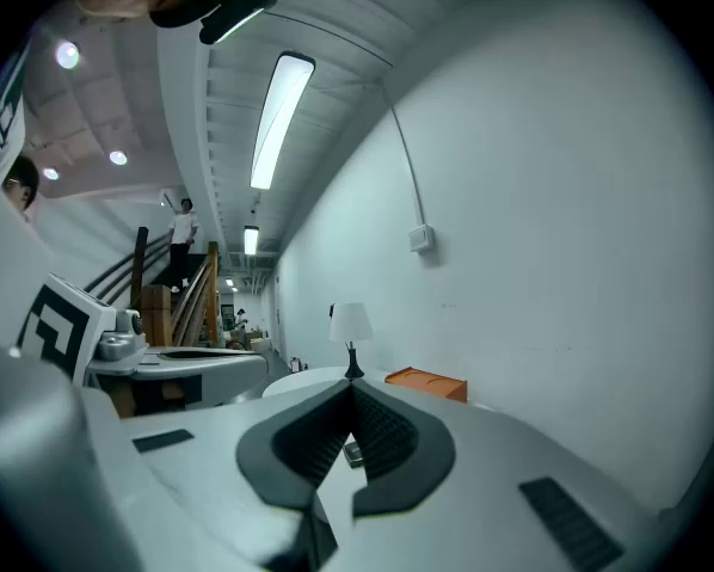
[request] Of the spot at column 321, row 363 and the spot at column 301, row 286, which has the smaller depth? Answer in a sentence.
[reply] It looks like the spot at column 321, row 363 is nearer.
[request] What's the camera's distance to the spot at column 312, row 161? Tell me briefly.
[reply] Estimated at 1.66 m.
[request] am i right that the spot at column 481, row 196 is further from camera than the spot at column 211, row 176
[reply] No.
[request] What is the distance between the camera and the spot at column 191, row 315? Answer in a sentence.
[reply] It's roughly 1.60 m from the lens.
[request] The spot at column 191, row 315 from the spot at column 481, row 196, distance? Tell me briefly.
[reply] Approximately 2.62 m.
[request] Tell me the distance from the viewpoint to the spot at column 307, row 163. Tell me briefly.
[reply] Maybe 1.67 m.
